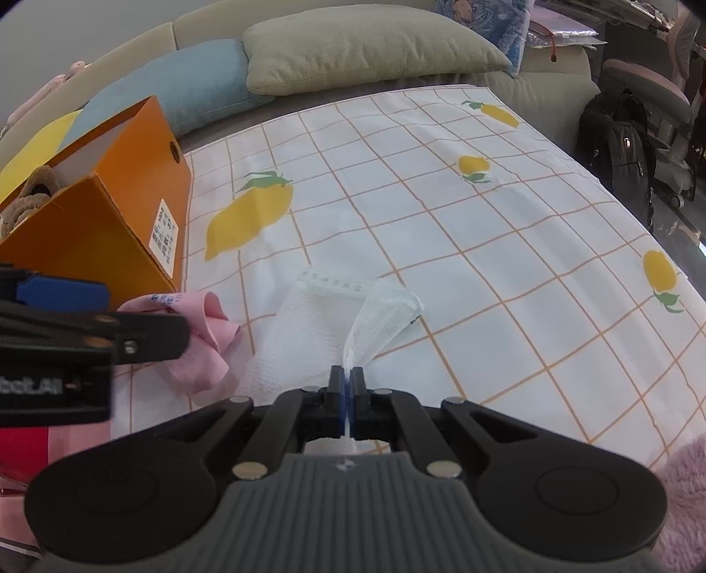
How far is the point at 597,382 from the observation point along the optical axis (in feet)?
0.451

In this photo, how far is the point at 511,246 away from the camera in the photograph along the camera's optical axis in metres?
0.204

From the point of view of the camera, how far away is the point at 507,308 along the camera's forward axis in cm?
17.6

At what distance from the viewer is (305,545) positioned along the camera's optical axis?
3.8cm

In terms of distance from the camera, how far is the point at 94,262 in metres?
0.166

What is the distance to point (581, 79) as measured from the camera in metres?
0.514

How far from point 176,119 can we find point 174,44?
72.2 centimetres

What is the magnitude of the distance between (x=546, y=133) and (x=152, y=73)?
0.802 meters

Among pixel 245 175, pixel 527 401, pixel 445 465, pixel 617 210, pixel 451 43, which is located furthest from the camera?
pixel 451 43

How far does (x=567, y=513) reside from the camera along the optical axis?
38 millimetres

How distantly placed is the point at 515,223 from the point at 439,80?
39.8 cm

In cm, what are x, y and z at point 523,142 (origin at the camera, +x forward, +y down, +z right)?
(29.5, -16.9, 19.2)

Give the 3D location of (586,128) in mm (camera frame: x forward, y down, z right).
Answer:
(502, -364, 512)

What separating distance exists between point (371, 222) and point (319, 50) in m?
0.335

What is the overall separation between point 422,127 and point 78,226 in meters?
0.332

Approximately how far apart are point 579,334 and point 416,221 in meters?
0.136

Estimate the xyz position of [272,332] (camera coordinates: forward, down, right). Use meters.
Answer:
(0.186, 0.020, -0.043)

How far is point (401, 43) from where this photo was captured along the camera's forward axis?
0.384 metres

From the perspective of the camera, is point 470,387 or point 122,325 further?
point 470,387

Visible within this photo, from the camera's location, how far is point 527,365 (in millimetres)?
153

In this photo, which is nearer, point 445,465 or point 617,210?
point 445,465

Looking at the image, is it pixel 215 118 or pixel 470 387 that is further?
pixel 215 118

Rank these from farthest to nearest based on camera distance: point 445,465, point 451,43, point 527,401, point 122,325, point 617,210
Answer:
point 451,43
point 617,210
point 527,401
point 122,325
point 445,465
